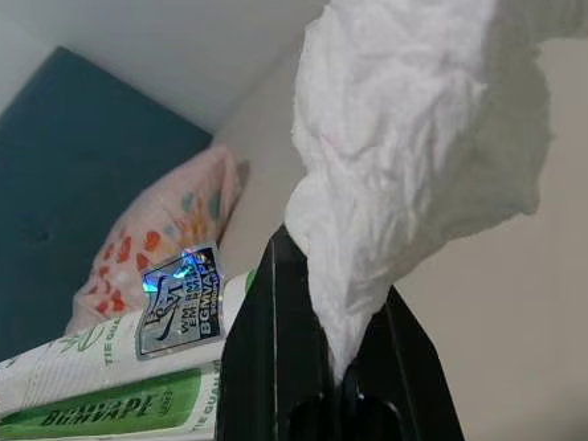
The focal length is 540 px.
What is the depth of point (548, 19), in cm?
7.2
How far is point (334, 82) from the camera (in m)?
0.079
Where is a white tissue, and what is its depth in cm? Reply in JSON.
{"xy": [420, 129], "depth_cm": 6.7}
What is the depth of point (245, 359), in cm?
7.0
